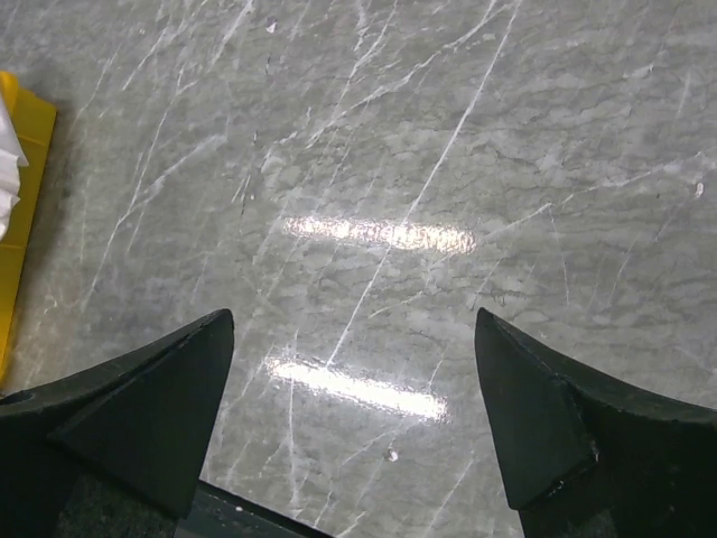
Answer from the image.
depth excess of the spot at x=126, y=131 over the spot at x=566, y=418: 39.2 cm
depth excess of the spot at x=304, y=289 over the spot at x=683, y=216: 10.0 cm
depth excess of the spot at x=322, y=254 over the spot at x=480, y=361: 21.7 cm
the spot at x=242, y=252 distance from lens: 39.1 cm
